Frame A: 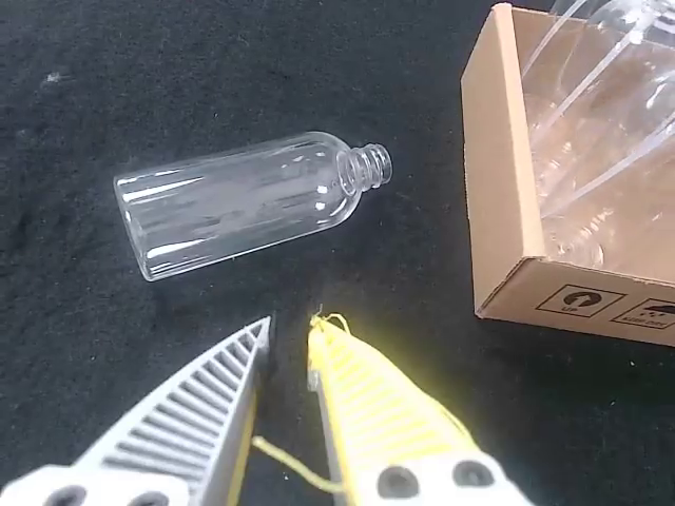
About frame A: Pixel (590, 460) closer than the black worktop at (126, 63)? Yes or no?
yes
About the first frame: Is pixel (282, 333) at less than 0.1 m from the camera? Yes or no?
no
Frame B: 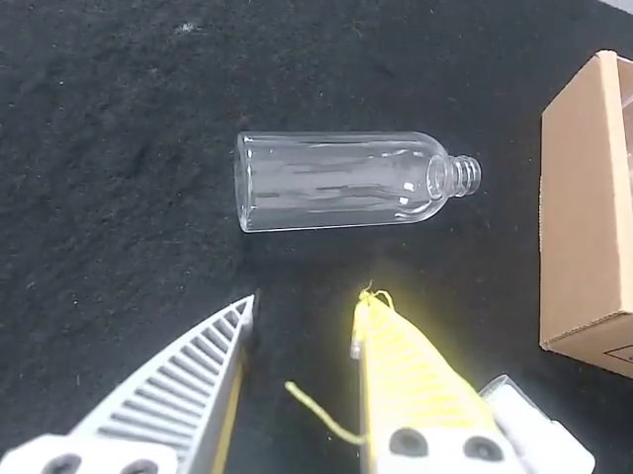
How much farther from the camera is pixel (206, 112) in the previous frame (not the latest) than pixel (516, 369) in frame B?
0.053 m
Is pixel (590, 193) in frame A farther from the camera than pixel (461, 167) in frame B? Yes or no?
yes
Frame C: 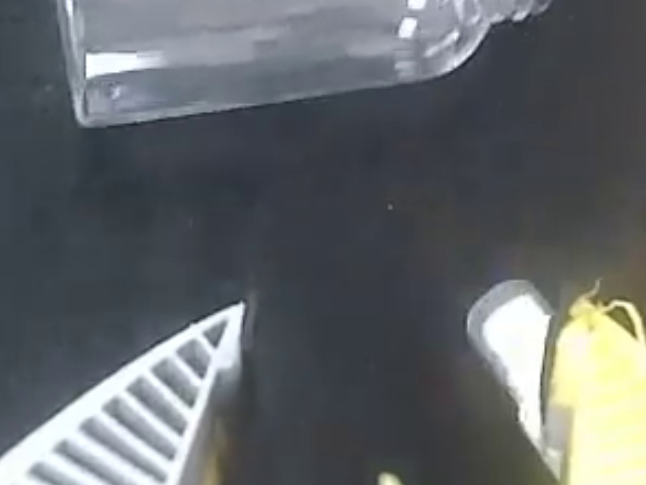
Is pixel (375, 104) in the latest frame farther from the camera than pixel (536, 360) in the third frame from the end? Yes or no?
yes
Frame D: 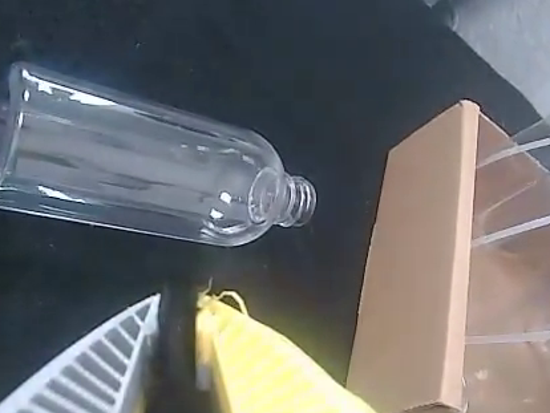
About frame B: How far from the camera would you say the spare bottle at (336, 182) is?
0.195 m
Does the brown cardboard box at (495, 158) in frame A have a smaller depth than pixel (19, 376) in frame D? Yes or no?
no
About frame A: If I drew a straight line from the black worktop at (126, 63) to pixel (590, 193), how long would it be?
0.259 m
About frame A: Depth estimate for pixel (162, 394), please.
0.099 m
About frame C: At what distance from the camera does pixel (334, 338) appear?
0.231 m
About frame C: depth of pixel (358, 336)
0.232 m
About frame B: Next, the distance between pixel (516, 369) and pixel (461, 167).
0.095 m
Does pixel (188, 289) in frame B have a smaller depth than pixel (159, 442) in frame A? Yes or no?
no
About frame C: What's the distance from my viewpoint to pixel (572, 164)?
0.249 m
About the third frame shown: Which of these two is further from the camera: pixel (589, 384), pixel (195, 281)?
pixel (195, 281)
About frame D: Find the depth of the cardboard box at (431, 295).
0.221 m
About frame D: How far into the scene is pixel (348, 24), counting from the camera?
0.356 m
